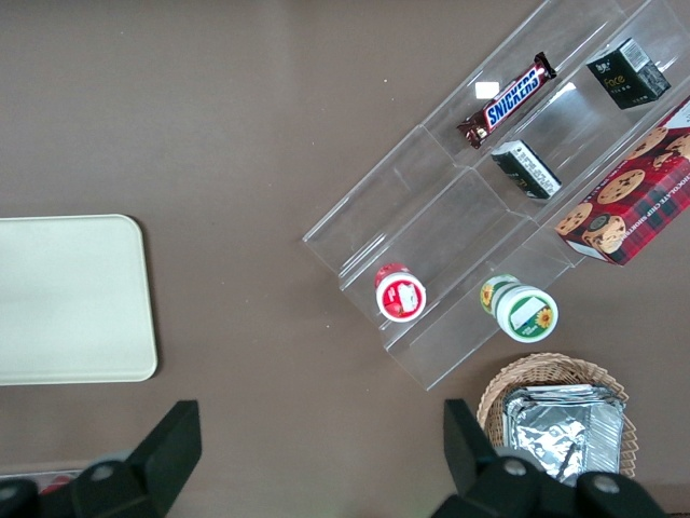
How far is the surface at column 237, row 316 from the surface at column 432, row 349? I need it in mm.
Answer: 285 mm
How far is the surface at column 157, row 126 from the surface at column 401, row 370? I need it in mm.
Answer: 486 mm
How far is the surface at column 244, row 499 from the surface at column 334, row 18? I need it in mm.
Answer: 714 mm
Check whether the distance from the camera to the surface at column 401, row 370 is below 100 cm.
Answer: yes
